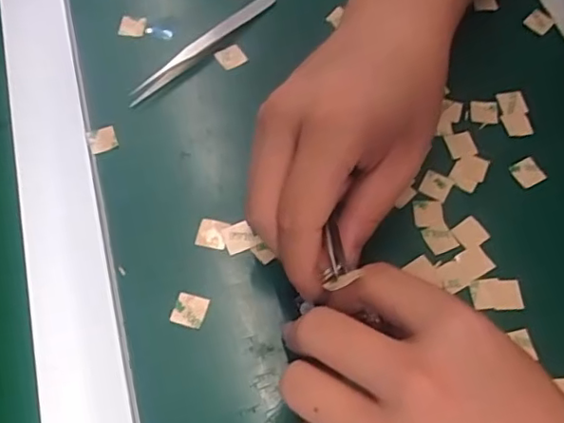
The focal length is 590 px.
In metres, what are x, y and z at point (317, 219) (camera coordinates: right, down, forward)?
(0.015, 0.003, 0.241)

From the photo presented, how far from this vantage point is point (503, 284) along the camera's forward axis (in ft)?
0.977

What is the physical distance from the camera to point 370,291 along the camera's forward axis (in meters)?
0.229

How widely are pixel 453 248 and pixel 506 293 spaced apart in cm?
3.4

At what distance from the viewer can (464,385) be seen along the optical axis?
0.195 m

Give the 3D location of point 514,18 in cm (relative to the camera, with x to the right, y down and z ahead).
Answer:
(15.0, -12.5, 38.3)

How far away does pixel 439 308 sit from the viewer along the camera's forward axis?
21.0 cm

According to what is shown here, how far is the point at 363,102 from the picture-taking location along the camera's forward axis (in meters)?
0.237

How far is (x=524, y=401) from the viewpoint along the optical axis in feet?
0.659

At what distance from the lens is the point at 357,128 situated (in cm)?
23.4

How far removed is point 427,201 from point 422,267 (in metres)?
0.038

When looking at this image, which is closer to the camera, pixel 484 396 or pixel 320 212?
pixel 484 396

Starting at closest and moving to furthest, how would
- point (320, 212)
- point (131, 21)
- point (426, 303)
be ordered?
point (426, 303) < point (320, 212) < point (131, 21)

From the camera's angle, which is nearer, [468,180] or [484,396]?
[484,396]

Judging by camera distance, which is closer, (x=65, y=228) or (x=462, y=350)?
(x=462, y=350)

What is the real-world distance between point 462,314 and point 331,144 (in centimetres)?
8.0

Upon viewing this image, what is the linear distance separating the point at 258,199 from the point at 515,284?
0.463 ft

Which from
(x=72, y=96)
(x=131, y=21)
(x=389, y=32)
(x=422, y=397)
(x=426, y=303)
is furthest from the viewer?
(x=72, y=96)

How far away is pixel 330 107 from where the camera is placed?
9.11 inches

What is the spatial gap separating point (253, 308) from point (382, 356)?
0.099m

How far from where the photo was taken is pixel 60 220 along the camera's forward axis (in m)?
0.543

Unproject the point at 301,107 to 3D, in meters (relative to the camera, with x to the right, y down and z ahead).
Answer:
(0.008, -0.042, 0.237)

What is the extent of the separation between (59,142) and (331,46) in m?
0.337
